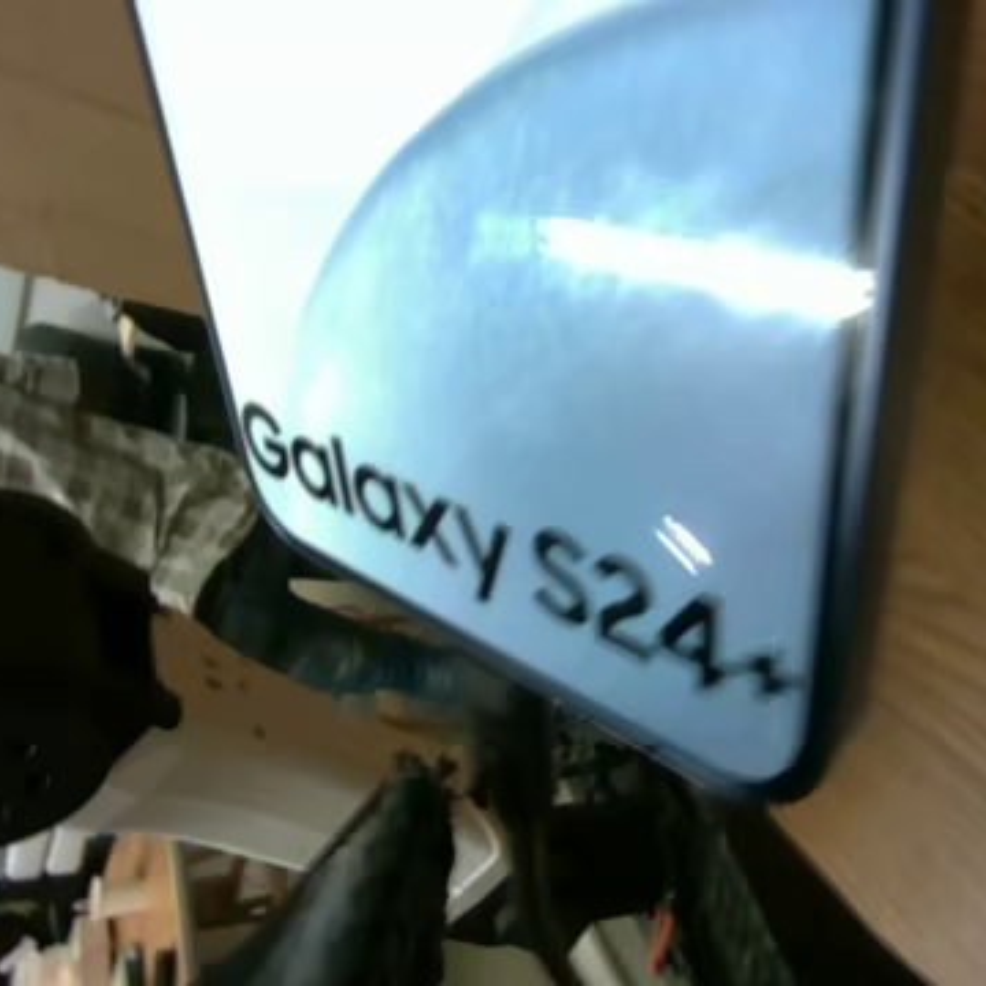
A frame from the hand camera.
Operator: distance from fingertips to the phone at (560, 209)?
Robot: 6.4 centimeters
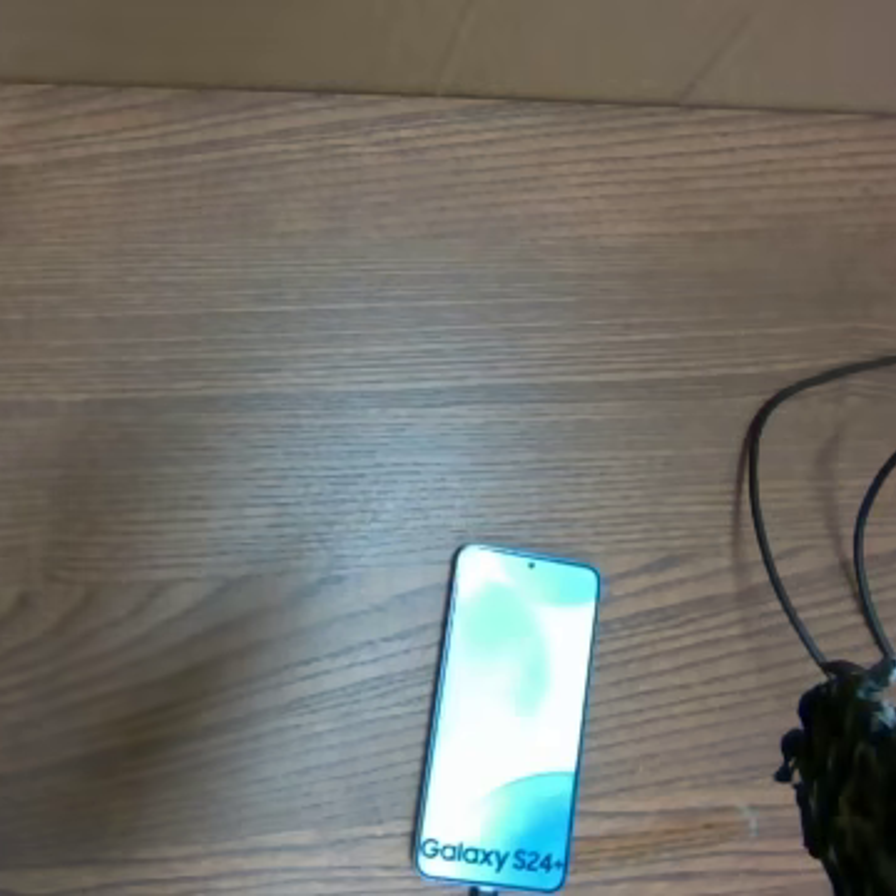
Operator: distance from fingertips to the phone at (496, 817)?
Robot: 32.8 centimeters
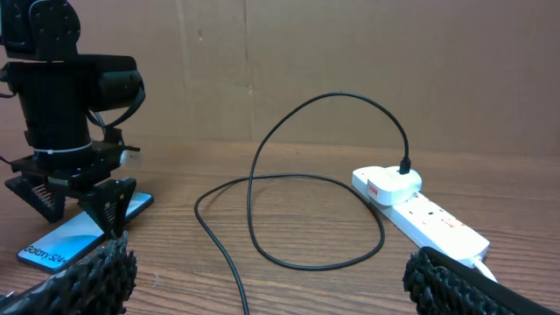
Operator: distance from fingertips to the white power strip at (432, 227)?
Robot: 30.2 centimeters
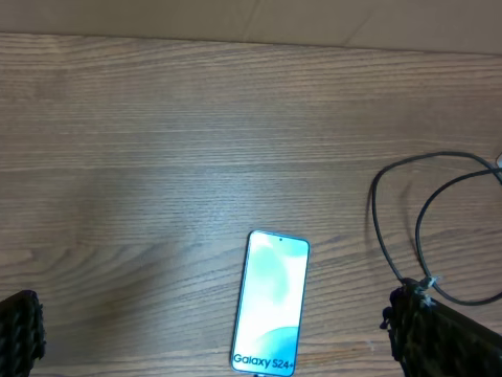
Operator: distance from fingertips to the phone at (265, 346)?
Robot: 33.0 centimeters
